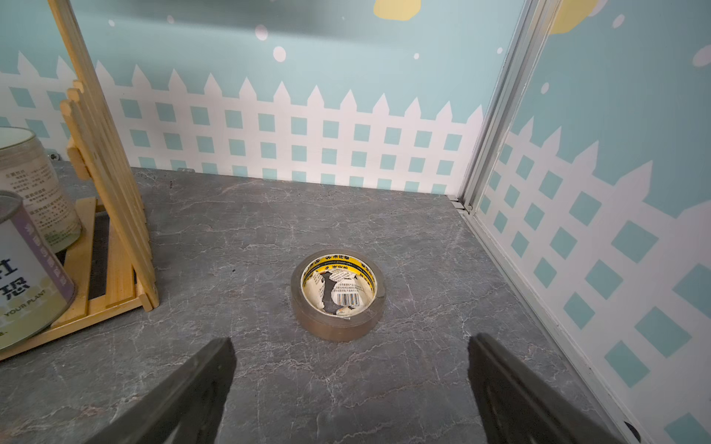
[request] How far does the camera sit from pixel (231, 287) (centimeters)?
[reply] Somewhere near 26.4 centimeters.
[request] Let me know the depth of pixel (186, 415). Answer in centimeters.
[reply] 7.5 centimeters or so.
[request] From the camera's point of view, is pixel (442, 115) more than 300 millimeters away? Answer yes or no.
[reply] Yes.
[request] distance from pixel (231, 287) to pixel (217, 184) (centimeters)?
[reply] ~24.1 centimeters
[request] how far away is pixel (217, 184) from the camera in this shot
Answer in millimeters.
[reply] About 441 millimeters from the camera.
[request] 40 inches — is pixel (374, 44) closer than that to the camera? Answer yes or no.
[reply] Yes.
